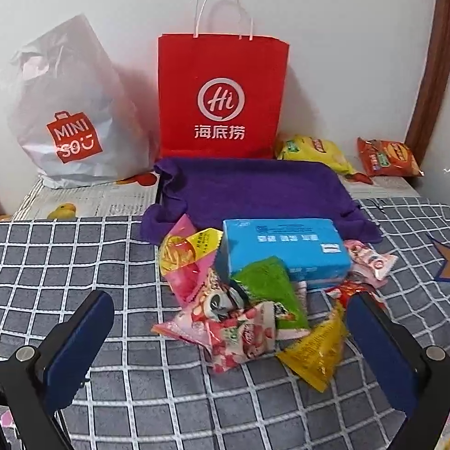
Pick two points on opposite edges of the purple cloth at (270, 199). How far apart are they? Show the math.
True size ≈ 33.7 cm
Edge pixels: (159, 201), (352, 199)
Size in the image = √((352 − 159)² + (201 − 199)²) = 193 px
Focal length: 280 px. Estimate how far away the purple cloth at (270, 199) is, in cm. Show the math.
Depth = focal length × true size / size in the image = 280 × 33.7 / 193 = 48.9 cm
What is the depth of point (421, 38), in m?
0.519
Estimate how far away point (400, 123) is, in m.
0.682
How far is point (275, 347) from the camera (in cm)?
28.5
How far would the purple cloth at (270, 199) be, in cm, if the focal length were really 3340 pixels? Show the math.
Depth = focal length × true size / size in the image = 3340 × 33.7 / 193 = 583.2 cm
